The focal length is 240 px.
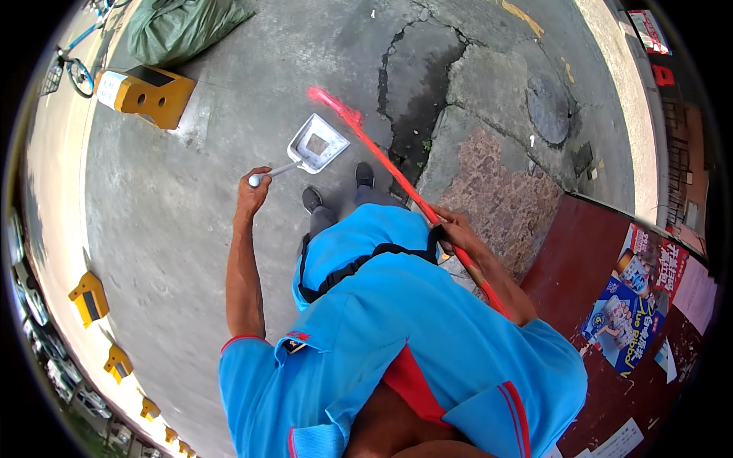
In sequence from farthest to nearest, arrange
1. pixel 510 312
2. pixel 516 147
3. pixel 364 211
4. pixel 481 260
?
pixel 516 147, pixel 364 211, pixel 481 260, pixel 510 312

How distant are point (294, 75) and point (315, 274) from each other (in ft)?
3.76

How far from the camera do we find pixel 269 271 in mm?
1432

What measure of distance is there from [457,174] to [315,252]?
1.04 m

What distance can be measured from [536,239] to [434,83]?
134.4 centimetres

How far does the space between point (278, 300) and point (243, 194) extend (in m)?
1.18

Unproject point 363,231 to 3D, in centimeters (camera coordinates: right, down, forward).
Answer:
(-0.4, 1.5, 48.1)

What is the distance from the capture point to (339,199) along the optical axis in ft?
4.28

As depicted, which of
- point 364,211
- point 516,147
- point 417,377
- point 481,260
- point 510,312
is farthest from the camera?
point 516,147

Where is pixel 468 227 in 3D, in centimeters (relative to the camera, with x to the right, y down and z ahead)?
(21.6, 0.8, 46.1)

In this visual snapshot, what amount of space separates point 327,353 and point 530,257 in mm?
1842

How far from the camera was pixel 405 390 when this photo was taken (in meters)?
0.14

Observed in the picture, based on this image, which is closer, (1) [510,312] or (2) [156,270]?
(1) [510,312]

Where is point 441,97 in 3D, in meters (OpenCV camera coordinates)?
(0.458, -0.761, 1.211)

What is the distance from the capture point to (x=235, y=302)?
0.36 meters

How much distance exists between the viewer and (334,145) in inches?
48.32

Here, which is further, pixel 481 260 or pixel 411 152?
pixel 411 152

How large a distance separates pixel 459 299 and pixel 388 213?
28.8 cm

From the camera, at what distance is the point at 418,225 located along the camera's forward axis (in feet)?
1.69

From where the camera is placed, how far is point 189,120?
3.433ft

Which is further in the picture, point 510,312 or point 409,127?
point 409,127

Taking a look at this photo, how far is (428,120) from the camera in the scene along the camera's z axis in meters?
1.23

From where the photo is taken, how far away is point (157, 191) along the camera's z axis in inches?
44.72
